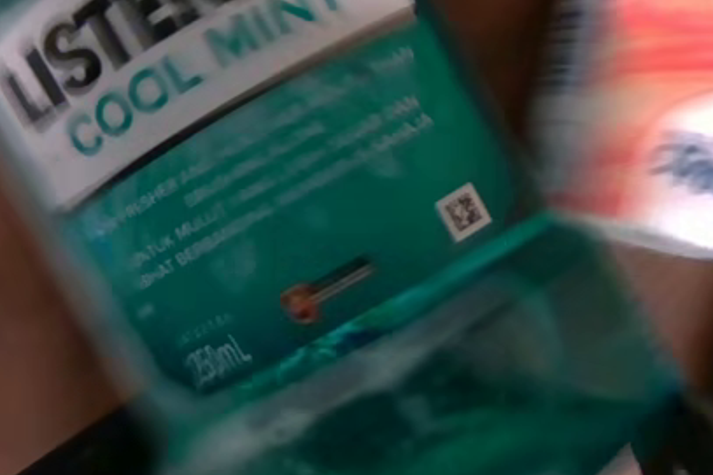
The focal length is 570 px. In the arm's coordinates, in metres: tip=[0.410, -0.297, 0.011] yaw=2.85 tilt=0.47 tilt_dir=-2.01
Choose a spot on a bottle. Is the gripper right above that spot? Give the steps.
Bottle: pixel (375, 337)
Where the gripper would land: (386, 430)
Error right in the picture ≈ -0.004 m
Error up in the picture ≈ 0.019 m
Picture right, in the arm's axes = (cos(yaw), sin(yaw)) = (cos(2.85), sin(2.85)) = (-0.958, 0.287)
Picture up, in the arm's axes = (-sin(yaw), cos(yaw)) = (-0.287, -0.958)
Move = error right · picture right + error up · picture up = -0.004 · (-0.958, 0.287) + 0.019 · (-0.287, -0.958) = (-0.002, -0.019) m
Goal = tip + move = (0.410, -0.297) + (-0.002, -0.019) = (0.408, -0.316) m
Distance to move = √((-0.002)² + (-0.019)²) = 0.019 m
Lined up (within 0.02 m)? 0.019 < 0.02, so yes
